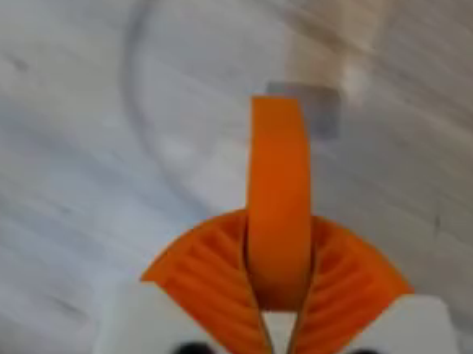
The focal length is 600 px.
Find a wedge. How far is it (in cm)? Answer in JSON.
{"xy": [280, 189], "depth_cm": 18.3}
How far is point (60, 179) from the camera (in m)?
0.297
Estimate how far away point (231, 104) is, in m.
0.265
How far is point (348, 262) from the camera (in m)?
0.178
